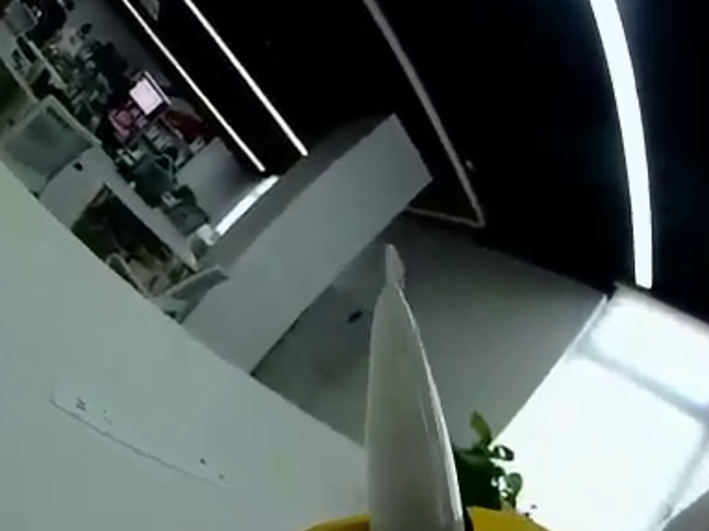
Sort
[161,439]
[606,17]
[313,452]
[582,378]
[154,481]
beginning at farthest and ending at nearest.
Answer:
[582,378]
[606,17]
[313,452]
[161,439]
[154,481]

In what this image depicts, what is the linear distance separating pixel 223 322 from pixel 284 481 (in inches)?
97.01

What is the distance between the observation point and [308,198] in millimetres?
3021

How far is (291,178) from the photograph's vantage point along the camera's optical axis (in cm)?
333.6

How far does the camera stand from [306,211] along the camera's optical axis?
3049 mm

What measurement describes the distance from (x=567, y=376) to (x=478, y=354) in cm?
71.6

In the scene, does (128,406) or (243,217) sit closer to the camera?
(128,406)

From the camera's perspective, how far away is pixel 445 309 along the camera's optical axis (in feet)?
10.845

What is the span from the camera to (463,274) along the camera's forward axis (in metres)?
3.483

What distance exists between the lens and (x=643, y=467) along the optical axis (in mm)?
1615

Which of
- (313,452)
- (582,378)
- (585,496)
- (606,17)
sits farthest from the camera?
(582,378)

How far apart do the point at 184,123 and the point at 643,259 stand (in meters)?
6.166

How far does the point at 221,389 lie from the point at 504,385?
2.259 meters

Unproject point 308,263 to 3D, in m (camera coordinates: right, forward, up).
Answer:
(-0.376, 3.179, 0.020)

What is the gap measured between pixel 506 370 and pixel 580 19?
240.5 cm

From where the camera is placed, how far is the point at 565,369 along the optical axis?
7.796 ft

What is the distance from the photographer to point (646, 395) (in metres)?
1.898

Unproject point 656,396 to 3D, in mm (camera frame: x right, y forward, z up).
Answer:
(1909, 1846, -780)

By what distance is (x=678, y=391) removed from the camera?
1771 millimetres

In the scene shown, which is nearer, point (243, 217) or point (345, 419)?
point (345, 419)

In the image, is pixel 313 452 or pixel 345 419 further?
pixel 345 419

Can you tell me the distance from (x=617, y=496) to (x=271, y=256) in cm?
292.0

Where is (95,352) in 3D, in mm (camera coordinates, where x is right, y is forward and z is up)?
(-393, 481, -106)
